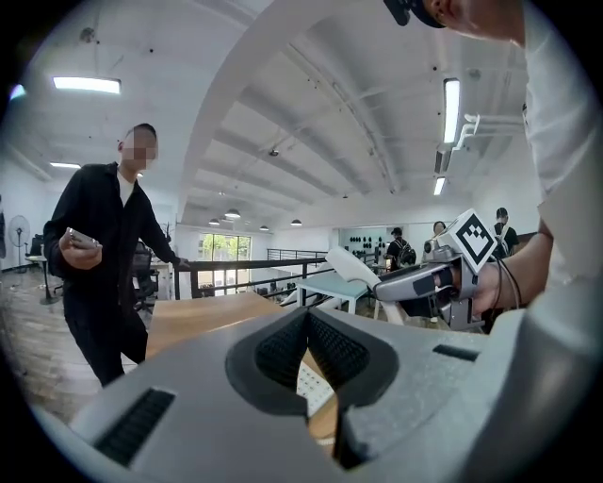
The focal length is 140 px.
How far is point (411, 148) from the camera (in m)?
2.471
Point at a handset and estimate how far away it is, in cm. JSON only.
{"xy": [354, 266], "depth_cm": 19.7}
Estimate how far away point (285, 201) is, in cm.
633.5
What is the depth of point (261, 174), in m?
4.490
